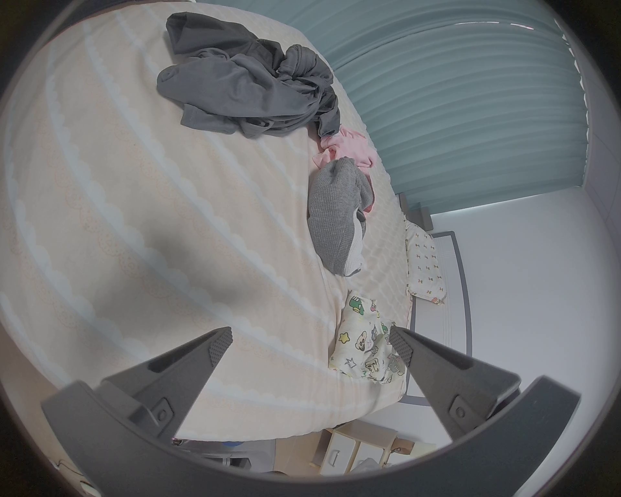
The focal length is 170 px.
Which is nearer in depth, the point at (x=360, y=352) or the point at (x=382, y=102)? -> The nearer one is the point at (x=360, y=352).
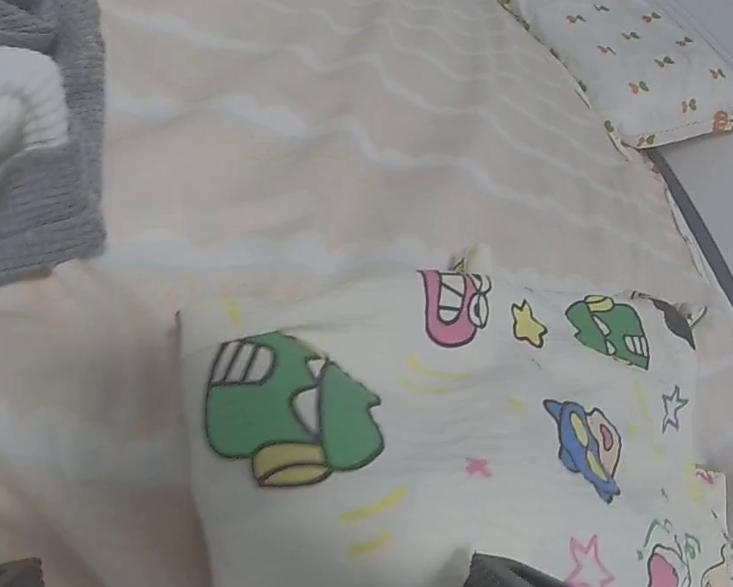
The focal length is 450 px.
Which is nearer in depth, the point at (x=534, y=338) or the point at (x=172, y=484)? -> The nearer one is the point at (x=172, y=484).
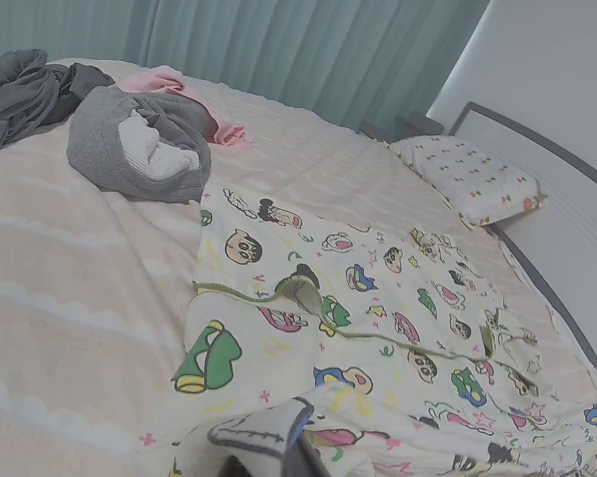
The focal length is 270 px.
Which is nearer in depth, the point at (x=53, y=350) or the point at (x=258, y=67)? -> The nearer one is the point at (x=53, y=350).
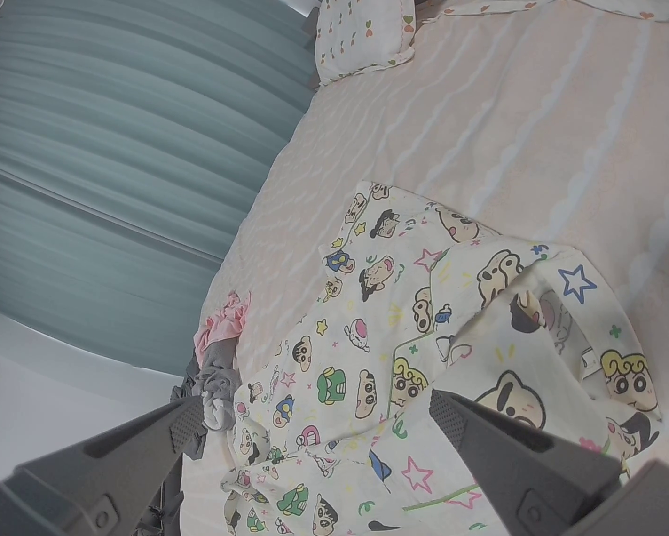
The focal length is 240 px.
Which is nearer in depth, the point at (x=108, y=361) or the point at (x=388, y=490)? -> The nearer one is the point at (x=388, y=490).
